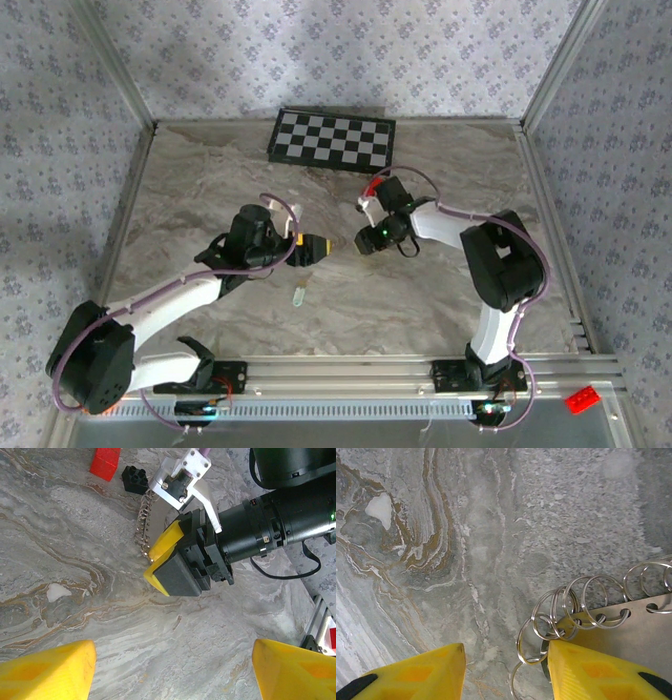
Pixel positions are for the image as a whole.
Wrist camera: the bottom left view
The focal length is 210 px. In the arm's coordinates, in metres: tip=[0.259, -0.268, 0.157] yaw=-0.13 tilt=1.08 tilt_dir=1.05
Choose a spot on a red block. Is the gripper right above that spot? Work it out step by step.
Red block: pixel (105, 459)
Spot straight below the gripper: (87, 670)
Error right in the image ≈ -0.036 m, ignoring height (the point only appears right of the landing spot because of the viewpoint)
Error up in the image ≈ 0.244 m
Image right, in the arm's axes = (cos(yaw), sin(yaw)) = (cos(-0.13), sin(-0.13)) = (0.992, -0.130)
Image up, in the arm's axes = (-sin(yaw), cos(yaw)) = (0.130, 0.992)
Move = error right × image right + error up × image up = -0.036 × (0.992, -0.130) + 0.244 × (0.130, 0.992) = (-0.004, 0.247) m
Target = tip + move = (0.259, -0.268) + (-0.004, 0.247) = (0.255, -0.021) m
Length of the move = √((-0.004)² + 0.247²) = 0.247 m
Lined up (within 0.02 m)? 0.247 ≥ 0.02, so no
